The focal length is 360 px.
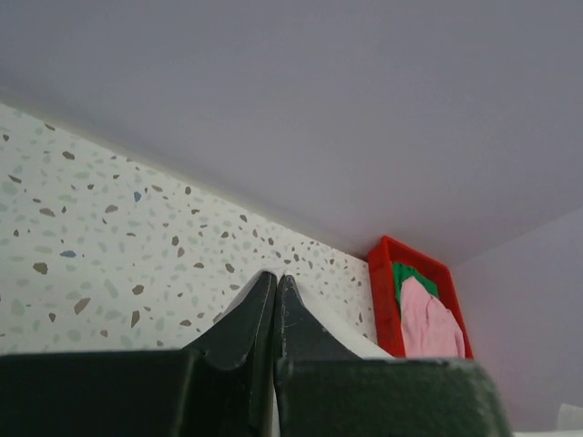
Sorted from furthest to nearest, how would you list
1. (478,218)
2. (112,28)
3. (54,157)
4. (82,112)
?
(478,218) > (82,112) > (54,157) > (112,28)

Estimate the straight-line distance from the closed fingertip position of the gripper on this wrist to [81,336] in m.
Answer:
0.448

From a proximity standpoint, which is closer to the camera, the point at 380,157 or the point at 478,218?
the point at 380,157

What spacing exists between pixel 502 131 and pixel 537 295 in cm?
44.2

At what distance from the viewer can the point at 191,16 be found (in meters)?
0.487

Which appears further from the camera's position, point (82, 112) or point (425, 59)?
point (82, 112)

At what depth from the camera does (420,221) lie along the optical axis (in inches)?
34.39

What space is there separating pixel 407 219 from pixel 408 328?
25.9 cm

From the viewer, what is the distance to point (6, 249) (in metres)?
0.467

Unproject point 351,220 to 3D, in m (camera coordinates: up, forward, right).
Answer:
(0.002, 0.865, 0.131)

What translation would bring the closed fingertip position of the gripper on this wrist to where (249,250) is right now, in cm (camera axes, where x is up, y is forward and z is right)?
(-3.5, 57.6, -9.0)

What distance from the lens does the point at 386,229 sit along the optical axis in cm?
89.8

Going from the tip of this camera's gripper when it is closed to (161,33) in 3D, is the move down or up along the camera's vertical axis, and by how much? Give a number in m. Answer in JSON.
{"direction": "up", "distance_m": 0.294}

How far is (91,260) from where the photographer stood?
52.6cm

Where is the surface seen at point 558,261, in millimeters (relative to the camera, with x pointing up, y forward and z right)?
(-95, 831, 619)

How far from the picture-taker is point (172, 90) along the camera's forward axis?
1.893 ft

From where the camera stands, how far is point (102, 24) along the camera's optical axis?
0.494 metres

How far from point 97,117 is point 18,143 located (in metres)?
0.126

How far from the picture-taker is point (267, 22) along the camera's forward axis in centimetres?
49.2

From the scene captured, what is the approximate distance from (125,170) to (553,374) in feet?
3.189

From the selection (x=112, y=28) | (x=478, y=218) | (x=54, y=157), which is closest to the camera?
(x=112, y=28)

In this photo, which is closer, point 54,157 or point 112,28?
point 112,28

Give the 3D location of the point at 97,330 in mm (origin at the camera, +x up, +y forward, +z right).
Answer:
(-150, 487, -276)

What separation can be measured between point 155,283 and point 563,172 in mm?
827

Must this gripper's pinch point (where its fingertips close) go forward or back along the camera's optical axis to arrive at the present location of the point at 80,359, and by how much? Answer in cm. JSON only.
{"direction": "back", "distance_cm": 11.5}

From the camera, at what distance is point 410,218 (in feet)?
2.816

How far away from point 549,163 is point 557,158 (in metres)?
0.016
